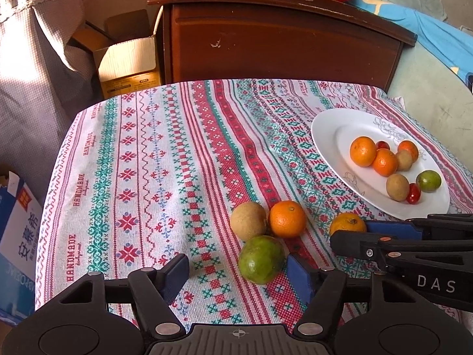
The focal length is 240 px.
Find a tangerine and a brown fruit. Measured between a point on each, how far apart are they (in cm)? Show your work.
Tangerine: pixel (287, 219), depth: about 17.3 cm
Brown fruit: pixel (248, 220), depth: about 16.9 cm
Offset across the image: about 2.8 cm
Depth offset = 17.3 - 16.9 = 0.4 cm
Straight-line distance = sqrt(offset across the image^2 + depth offset^2) = sqrt(2.8^2 + 0.4^2) = 2.8 cm
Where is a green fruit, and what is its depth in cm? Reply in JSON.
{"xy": [261, 259], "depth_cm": 14.5}
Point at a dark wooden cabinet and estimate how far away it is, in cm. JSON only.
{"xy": [281, 39], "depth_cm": 31.1}
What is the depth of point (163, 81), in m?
0.45
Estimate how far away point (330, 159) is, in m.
0.23
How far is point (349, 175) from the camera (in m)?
0.22
